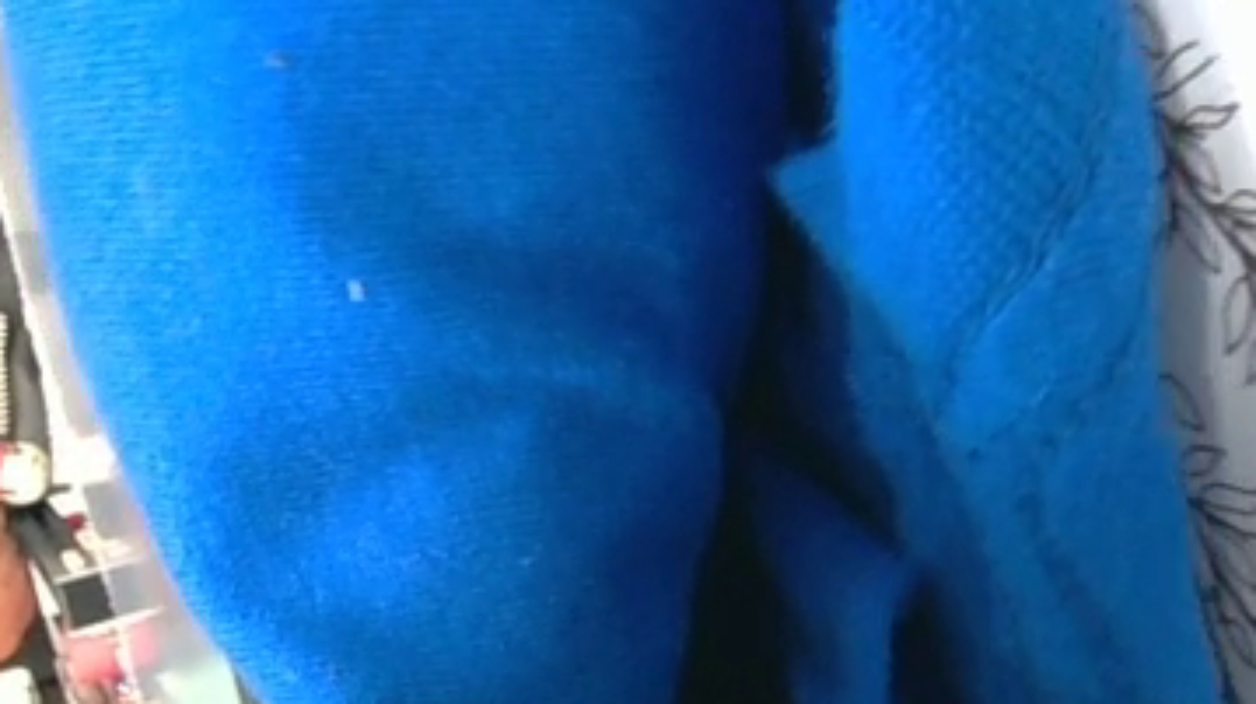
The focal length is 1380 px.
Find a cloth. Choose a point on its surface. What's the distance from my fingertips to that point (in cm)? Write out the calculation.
Where the fingertips would meet: at (530, 634), depth ≈ 14.9 cm
Cloth: at (414, 1), depth ≈ 8.0 cm
Ahead = object depth − fingertip depth = 8.0 − 14.9 = -6.9 cm
Right of the fingertips ≈ -0.6 cm
Down from the fingertips ≈ -4.6 cm
Straight-line distance = √(ahead² + right² + down²) = √((-6.9)² + (-0.6)² + (-4.6)²) = 8.3 cm
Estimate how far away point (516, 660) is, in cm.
8.8
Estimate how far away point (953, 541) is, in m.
0.097
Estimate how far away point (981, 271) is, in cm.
8.2
